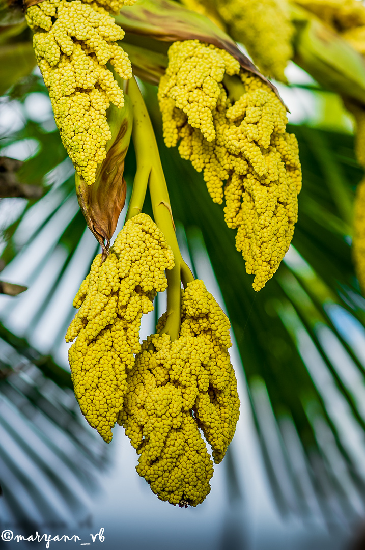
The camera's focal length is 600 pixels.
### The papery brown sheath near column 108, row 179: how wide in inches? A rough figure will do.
1 inch

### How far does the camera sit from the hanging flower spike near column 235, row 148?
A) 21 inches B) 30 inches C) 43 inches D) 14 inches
D) 14 inches

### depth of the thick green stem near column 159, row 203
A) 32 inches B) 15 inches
B) 15 inches

